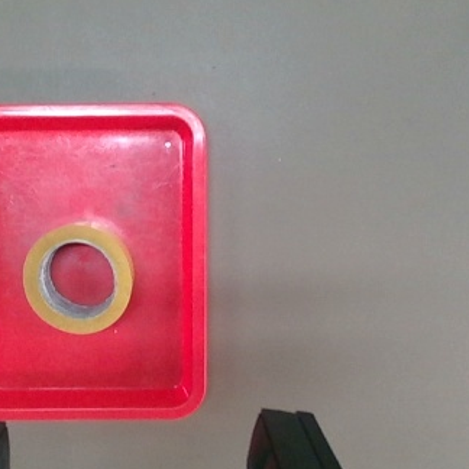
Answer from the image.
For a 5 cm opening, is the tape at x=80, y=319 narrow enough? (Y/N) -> N
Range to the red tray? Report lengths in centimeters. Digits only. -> 60.0
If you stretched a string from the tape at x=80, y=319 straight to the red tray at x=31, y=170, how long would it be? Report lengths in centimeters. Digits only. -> 16.8
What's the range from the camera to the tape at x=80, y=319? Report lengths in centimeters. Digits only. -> 57.3
